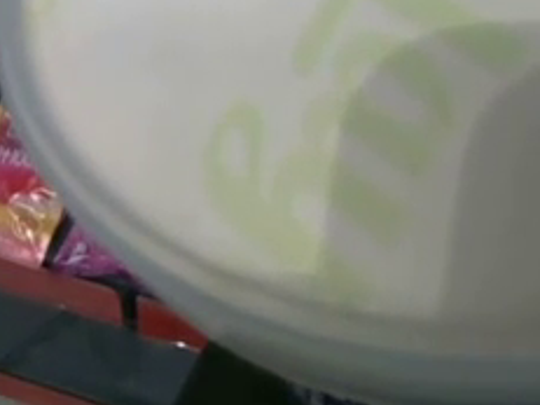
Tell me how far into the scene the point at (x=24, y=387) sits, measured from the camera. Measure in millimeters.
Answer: 1150 millimeters or so.
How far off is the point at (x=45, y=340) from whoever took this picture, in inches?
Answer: The point at (x=45, y=340) sits about 45.5 inches away.
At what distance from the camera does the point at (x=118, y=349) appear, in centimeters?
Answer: About 113.0 centimeters.
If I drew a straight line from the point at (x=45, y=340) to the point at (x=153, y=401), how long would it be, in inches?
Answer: approx 7.1 inches
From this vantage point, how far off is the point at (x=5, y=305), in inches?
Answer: 46.8 inches from the camera.
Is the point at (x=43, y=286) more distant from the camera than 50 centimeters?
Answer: Yes
